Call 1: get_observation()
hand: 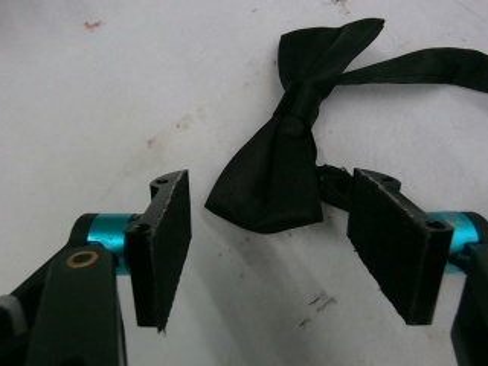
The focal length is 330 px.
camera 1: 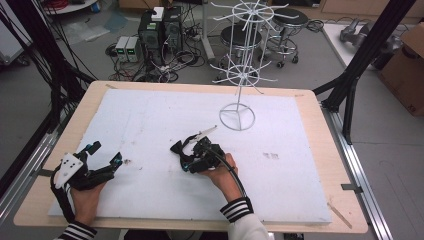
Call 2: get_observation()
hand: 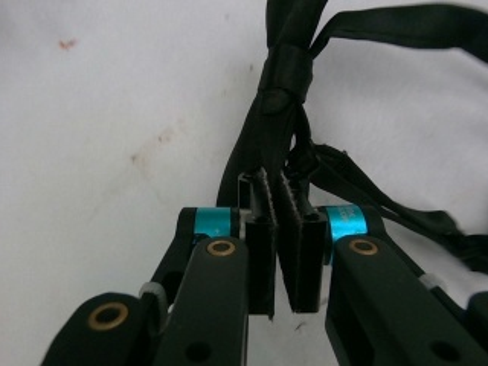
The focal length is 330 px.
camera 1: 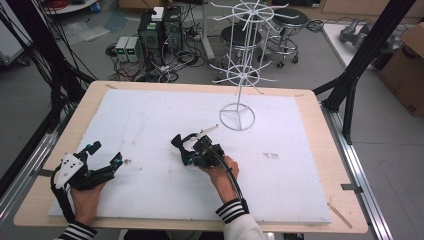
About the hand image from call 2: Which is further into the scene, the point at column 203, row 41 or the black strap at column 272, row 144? The point at column 203, row 41.
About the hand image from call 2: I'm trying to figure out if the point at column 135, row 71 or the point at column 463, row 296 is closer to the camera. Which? The point at column 463, row 296 is nearer.
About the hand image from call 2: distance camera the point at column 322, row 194 Maybe 12.5 cm.
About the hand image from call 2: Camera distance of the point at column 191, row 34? It's roughly 17.8 cm from the lens.
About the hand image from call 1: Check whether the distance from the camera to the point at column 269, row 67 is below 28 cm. yes
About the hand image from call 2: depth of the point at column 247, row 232 It's 8.0 cm away.
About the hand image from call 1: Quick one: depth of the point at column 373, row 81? The depth is 14.4 cm.
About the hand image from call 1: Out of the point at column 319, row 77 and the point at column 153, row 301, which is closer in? The point at column 153, row 301 is closer.
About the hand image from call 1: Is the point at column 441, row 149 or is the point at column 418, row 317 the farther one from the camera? The more distant is the point at column 441, row 149.
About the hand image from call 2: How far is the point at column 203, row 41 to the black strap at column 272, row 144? Just about 9.9 cm.
